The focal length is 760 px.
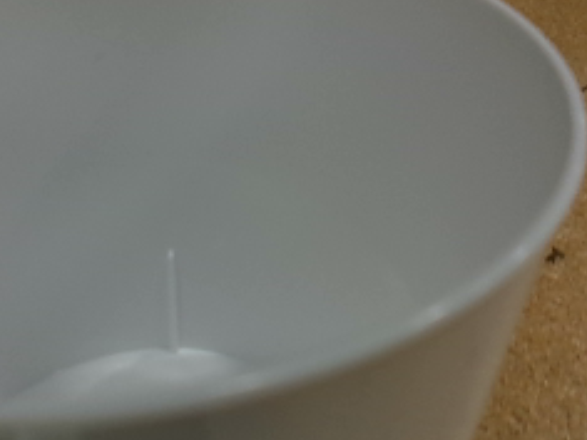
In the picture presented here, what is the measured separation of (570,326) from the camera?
25.0cm

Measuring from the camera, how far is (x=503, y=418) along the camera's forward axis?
224 millimetres

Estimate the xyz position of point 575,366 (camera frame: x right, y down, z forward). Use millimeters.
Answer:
(86, 45, 239)

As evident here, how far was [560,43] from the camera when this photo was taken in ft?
1.24

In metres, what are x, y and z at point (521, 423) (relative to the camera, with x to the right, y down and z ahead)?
(0.065, 0.059, 0.223)

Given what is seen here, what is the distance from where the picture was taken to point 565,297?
25.9 cm

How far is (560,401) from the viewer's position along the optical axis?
0.23 m

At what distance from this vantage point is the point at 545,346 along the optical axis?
9.60 inches

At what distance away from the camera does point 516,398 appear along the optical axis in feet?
0.75

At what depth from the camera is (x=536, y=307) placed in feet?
0.84

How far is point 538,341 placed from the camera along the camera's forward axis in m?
0.24

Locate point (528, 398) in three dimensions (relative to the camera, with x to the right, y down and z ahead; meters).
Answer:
(0.069, 0.053, 0.229)
